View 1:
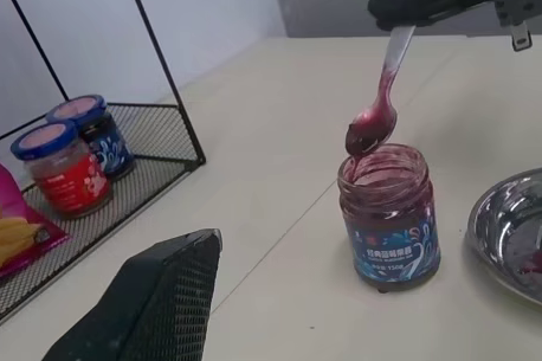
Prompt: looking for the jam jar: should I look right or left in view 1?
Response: Right

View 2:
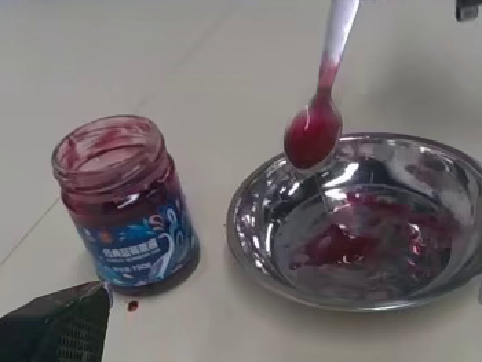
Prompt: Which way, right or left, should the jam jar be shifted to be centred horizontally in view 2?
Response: Right

